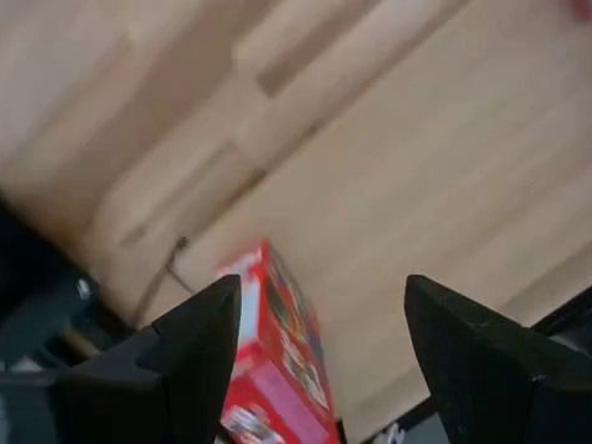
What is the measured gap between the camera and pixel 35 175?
306mm

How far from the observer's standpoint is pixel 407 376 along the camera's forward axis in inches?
15.44

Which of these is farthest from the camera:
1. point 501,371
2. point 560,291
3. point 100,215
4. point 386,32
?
point 560,291

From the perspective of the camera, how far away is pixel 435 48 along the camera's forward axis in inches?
10.30

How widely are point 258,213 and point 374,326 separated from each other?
0.132m

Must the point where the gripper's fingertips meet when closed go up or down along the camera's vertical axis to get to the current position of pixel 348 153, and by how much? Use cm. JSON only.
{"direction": "up", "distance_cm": 6.7}

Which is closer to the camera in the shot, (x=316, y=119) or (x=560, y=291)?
(x=316, y=119)

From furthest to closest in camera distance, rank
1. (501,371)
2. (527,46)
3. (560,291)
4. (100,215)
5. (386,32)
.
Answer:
1. (560,291)
2. (100,215)
3. (386,32)
4. (527,46)
5. (501,371)

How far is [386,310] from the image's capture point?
0.318m

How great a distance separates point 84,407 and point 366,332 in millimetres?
305

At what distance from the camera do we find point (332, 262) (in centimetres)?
29.9

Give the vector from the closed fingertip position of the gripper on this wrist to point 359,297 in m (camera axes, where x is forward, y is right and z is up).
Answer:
(0.202, 0.040, -0.039)

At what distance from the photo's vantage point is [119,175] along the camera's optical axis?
12.21 inches

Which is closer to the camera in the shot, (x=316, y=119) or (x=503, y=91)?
(x=503, y=91)

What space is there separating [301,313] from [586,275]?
282mm

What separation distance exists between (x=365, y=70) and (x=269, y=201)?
12.1cm

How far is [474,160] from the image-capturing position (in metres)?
0.282

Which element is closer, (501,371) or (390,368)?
(501,371)

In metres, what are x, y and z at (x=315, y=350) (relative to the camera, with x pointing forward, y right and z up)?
(0.240, 0.011, -0.078)

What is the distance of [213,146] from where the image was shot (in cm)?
30.7

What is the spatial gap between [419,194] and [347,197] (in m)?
0.053

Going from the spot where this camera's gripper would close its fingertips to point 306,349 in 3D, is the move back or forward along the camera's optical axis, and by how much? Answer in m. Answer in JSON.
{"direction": "forward", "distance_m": 0.116}

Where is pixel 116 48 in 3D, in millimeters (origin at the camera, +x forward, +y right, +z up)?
(280, -127, 122)

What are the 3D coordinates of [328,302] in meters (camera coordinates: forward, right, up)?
(0.310, 0.025, -0.063)

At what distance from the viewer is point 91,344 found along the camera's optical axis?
335 millimetres

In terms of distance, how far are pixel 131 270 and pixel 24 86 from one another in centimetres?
15.9

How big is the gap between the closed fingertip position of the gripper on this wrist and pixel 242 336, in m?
0.085
